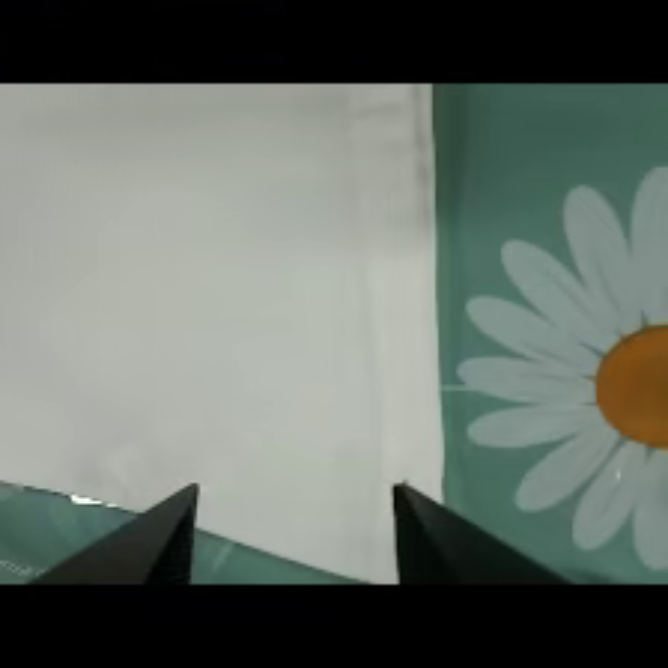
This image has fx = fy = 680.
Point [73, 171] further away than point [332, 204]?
Yes

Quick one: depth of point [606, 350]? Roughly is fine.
~20 cm

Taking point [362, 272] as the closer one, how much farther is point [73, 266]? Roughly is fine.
~6 cm

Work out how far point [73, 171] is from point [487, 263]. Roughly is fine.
~16 cm

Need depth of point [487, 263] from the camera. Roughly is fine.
~20 cm

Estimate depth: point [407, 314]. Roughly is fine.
~22 cm

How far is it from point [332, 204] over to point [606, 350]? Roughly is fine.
~9 cm

